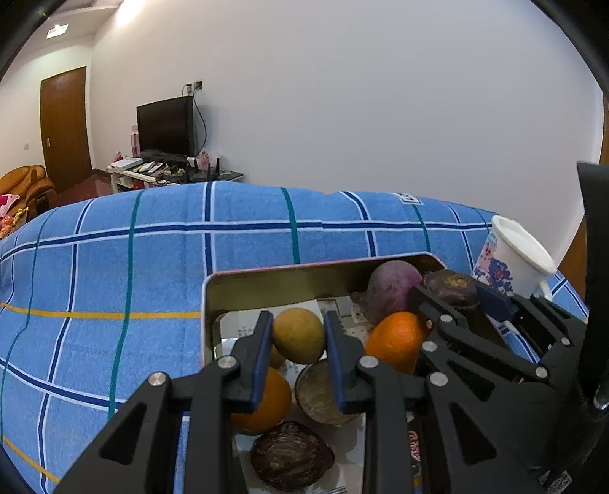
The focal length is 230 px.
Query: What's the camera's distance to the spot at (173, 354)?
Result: 14 centimetres
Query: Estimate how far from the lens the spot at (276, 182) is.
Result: 131 centimetres
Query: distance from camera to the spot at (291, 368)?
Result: 14 centimetres
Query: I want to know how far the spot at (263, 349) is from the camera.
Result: 9 centimetres
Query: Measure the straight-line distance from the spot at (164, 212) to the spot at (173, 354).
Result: 13 centimetres
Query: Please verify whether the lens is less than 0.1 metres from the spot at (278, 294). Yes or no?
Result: no
